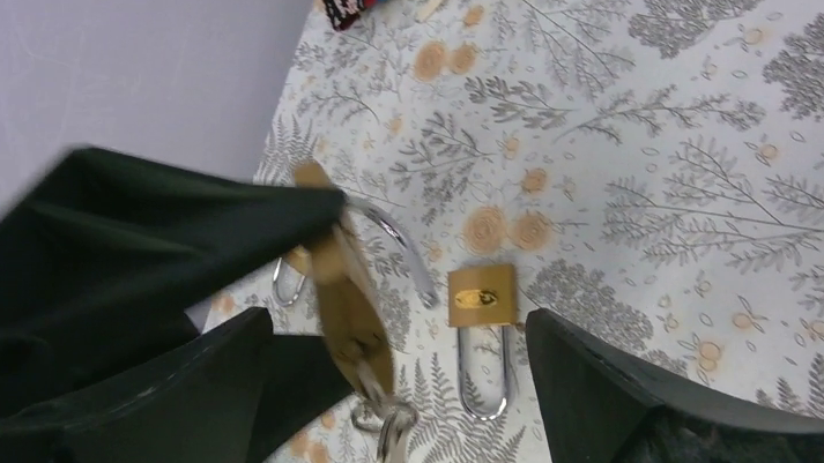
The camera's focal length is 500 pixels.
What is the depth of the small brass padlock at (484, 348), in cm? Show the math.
True size ~ 11.6 cm
Endpoints: (480, 266), (488, 419)
Size in the image = sqrt((488 - 480)**2 + (419 - 266)**2) = 153 px
Distance = focal length * true size / size in the image = 500 * 11.6 / 153 = 37.9 cm
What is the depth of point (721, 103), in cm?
29.9
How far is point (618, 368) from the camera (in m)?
0.095
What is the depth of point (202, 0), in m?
0.591
